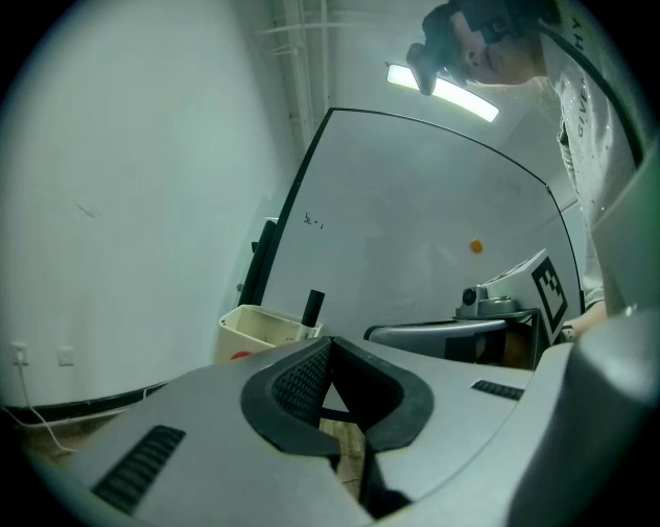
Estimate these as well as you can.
Q: Depth comparison between the surface at (441, 218) and the surface at (216, 219): which is farther?
A: The surface at (216, 219), by depth.
Q: Give me the depth of the surface at (225, 259). In centimeters, please.
A: That's 147.0 cm.
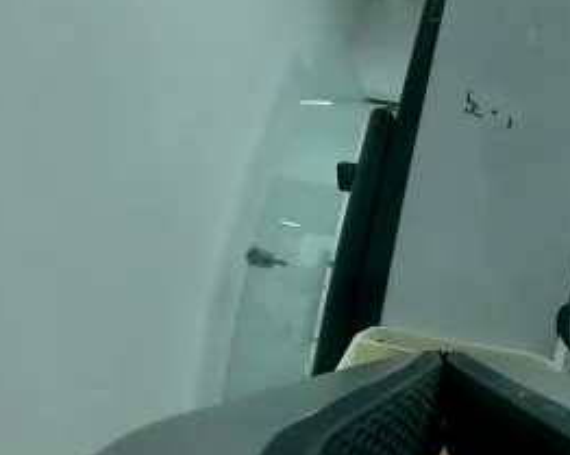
Q: Depth comparison between the surface at (292, 360) and the surface at (462, 288): which is farther?
A: The surface at (292, 360), by depth.
Q: Give me the depth of the surface at (379, 66). In centimeters, please.
A: That's 253.9 cm.
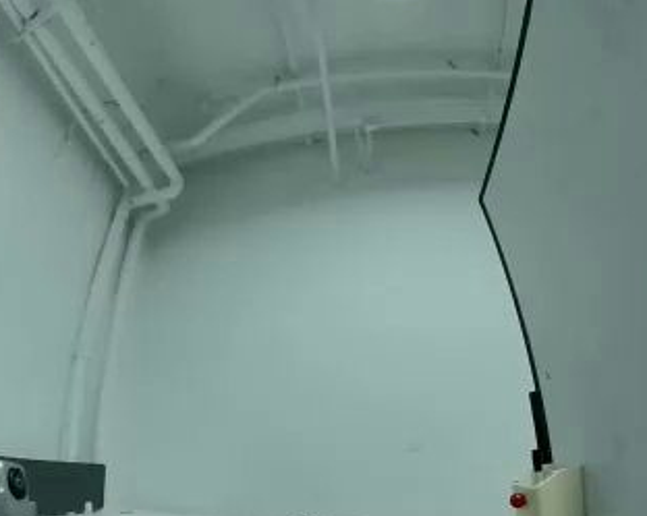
Q: Depth comparison between the surface at (405, 112) and the surface at (121, 156): which is farther?
A: The surface at (405, 112), by depth.
Q: Give me the depth of the surface at (378, 446). In centimeters, please.
A: That's 154.0 cm.
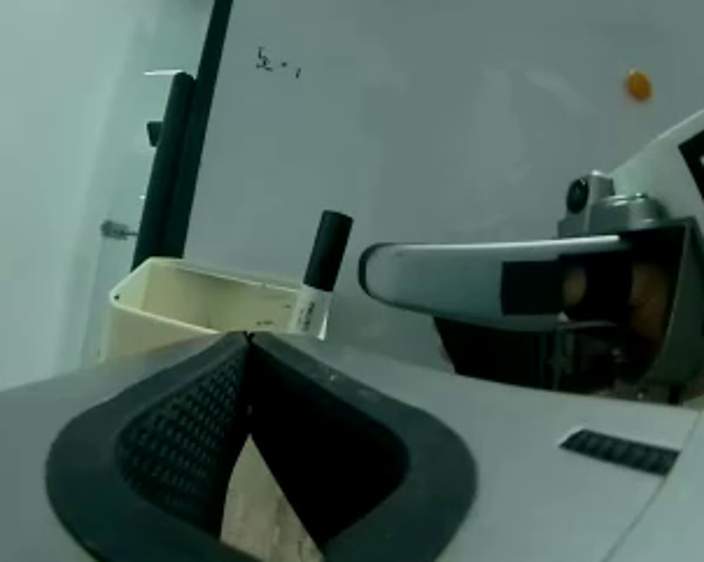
Q: Depth comparison between the surface at (29, 264) and the surface at (397, 294): which is farther?
A: The surface at (29, 264), by depth.
Q: Give me the depth of the surface at (1, 285). In centimeters, please.
A: That's 97.4 cm.
